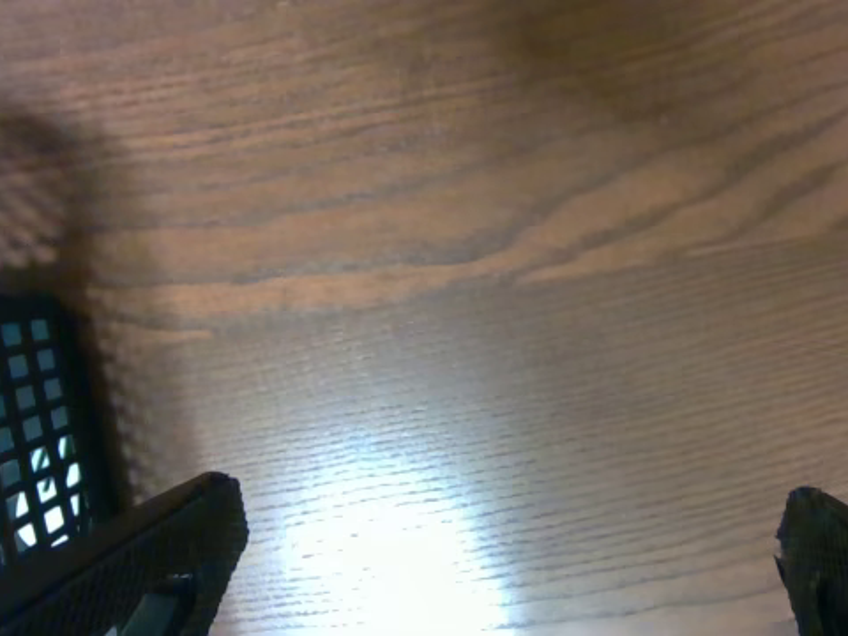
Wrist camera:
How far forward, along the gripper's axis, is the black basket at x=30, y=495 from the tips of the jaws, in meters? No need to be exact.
0.10 m
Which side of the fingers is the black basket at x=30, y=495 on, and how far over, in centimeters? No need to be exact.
18 cm left
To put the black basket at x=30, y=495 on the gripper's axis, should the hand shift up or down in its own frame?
down
